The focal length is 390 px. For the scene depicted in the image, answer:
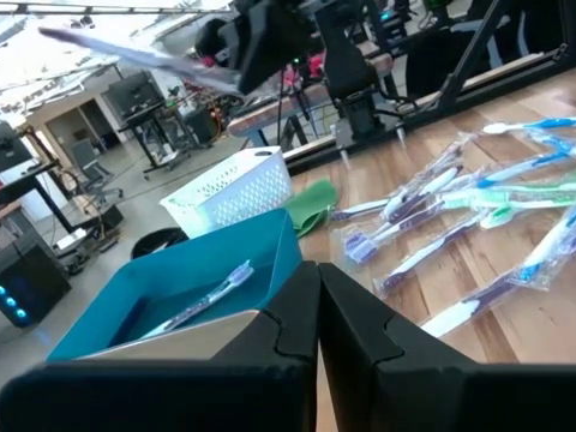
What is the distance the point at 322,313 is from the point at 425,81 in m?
2.282

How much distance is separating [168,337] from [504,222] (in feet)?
1.085

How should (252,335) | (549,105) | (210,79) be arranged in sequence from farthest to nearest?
1. (549,105)
2. (210,79)
3. (252,335)

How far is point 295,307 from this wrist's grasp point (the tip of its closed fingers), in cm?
3.4

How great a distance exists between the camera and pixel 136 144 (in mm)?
5226

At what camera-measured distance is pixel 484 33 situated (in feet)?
2.197

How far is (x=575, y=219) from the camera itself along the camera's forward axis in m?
0.325

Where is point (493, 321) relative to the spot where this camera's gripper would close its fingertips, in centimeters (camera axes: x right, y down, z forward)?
(14.5, 5.8, 18.0)

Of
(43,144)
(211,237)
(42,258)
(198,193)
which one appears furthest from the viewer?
(43,144)

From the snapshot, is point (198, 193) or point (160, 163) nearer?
point (198, 193)

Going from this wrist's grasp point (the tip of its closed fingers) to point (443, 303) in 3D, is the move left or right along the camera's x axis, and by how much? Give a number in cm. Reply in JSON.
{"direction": "right", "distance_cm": 12.2}

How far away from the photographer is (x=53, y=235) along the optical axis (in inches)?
178.56

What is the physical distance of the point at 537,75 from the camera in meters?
0.669

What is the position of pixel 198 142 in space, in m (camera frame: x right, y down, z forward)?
(-1.240, -1.020, 5.372)

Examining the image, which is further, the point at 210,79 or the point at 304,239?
the point at 304,239

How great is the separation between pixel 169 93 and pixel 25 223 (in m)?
2.447

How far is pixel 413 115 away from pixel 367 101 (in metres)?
0.091

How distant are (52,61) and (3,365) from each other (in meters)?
3.649

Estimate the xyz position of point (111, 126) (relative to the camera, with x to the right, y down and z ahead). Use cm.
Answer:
(-233.1, -117.6, 507.7)

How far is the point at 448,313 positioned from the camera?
0.305 m

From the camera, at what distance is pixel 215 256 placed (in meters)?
0.514

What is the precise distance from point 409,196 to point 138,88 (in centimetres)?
529.0

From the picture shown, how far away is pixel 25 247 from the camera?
3.487m

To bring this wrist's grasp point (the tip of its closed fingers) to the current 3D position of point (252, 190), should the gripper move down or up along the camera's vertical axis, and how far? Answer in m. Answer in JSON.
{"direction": "up", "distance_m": 0.061}

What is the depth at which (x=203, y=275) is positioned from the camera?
528 mm

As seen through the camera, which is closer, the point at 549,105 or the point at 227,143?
the point at 549,105

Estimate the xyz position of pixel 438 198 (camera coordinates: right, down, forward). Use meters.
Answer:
(0.174, -0.020, 0.452)
